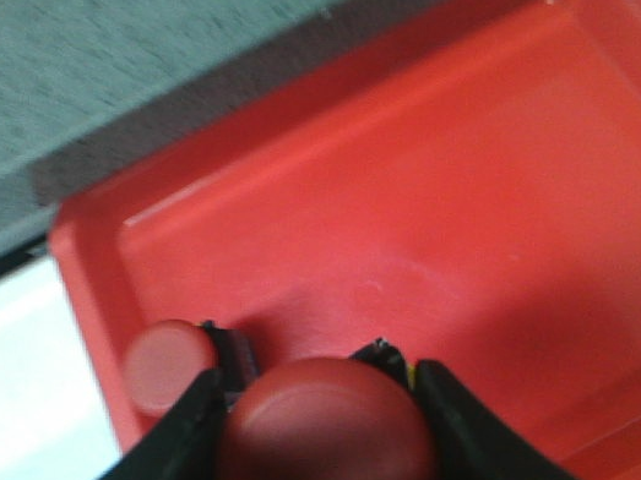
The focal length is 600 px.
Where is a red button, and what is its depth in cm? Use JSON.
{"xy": [327, 464], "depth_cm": 8.8}
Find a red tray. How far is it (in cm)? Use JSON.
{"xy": [454, 176], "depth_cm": 31.9}
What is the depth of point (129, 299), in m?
0.330
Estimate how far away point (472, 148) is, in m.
0.322
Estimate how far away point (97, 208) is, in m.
0.320
